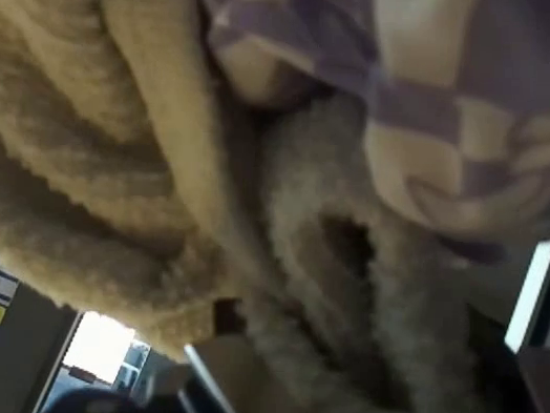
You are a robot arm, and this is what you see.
(1) Camera distance of the point at 260,348? (Unit: cm) Roughly is fine.
Solution: 13 cm
(2) Camera distance of the point at 71,409? (Unit: cm) Roughly is fine.
Solution: 11 cm
(3) Camera distance of the point at 242,315? (Unit: cm) Roughly is fine.
Solution: 13 cm
(4) Camera distance of the point at 226,357? (Unit: cm) Roughly is fine.
Solution: 12 cm
(5) How far is the point at 71,409 to the point at 242,315? (Unit: cm) Roughly is fine.
Solution: 4 cm
